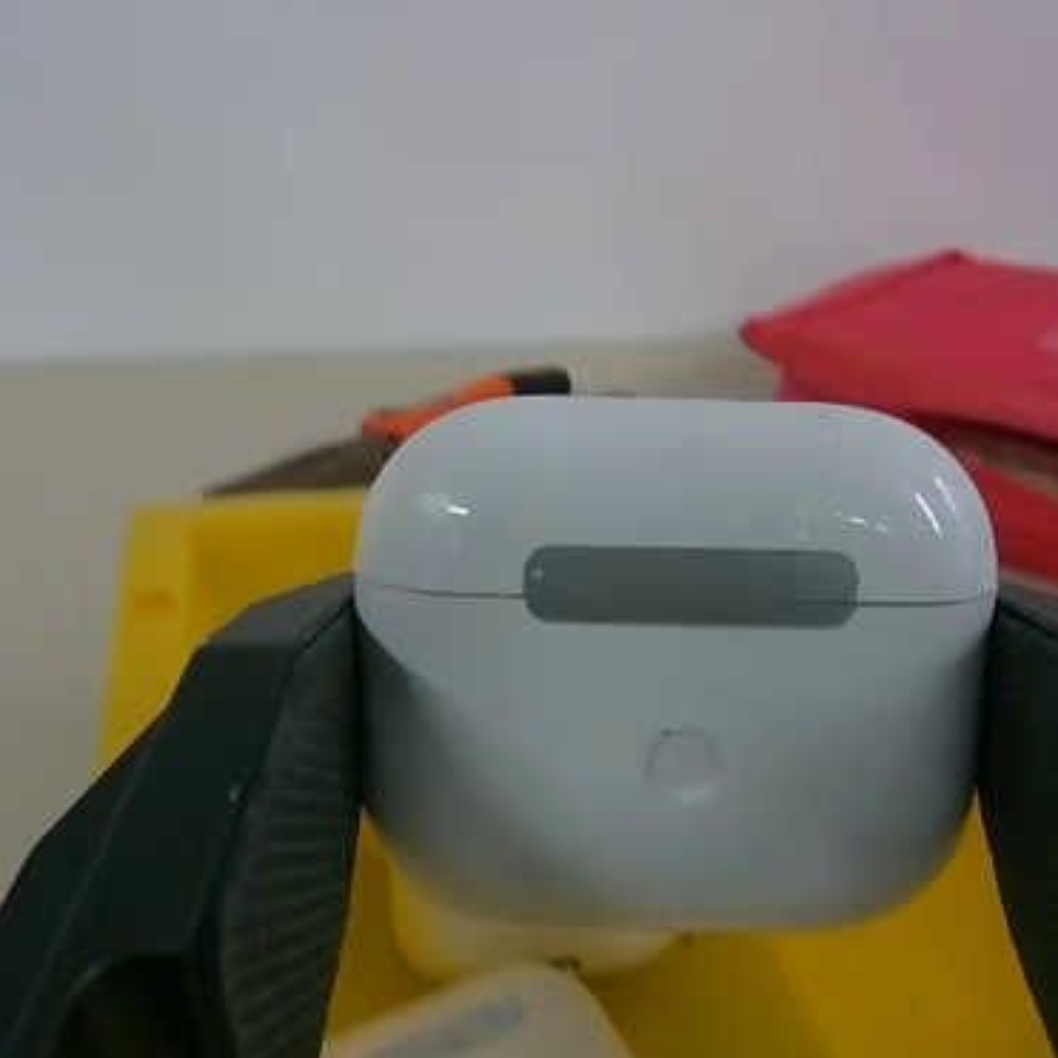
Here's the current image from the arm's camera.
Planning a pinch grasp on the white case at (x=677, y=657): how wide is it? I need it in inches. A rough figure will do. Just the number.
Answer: 2
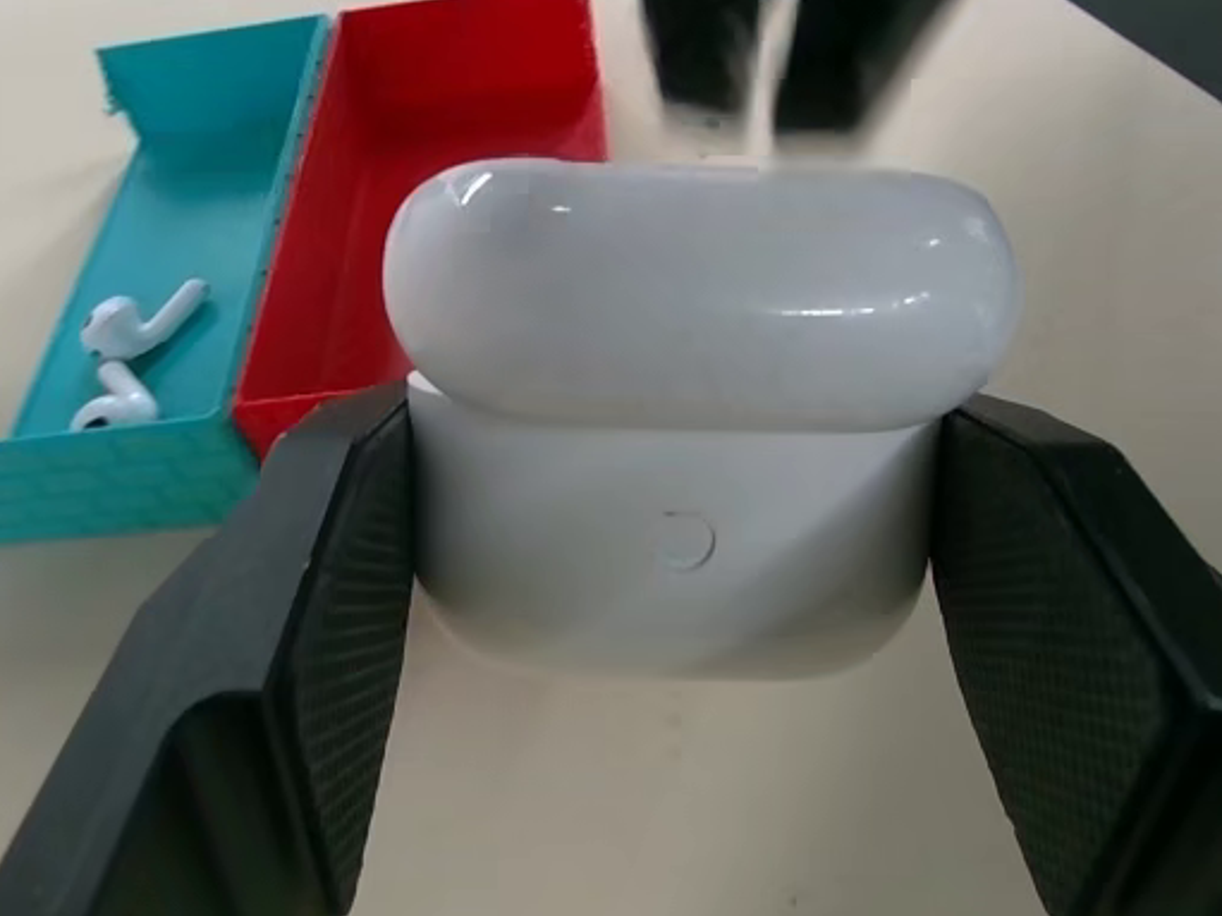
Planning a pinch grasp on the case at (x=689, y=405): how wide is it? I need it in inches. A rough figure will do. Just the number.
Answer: 2
